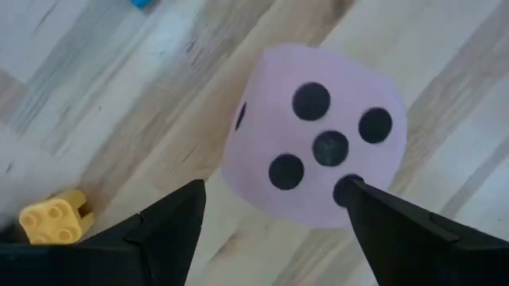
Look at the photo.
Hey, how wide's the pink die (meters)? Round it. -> To grasp the pink die, the gripper must open about 0.08m.
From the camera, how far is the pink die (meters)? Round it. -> Looking through the camera, the pink die is about 0.11m away.
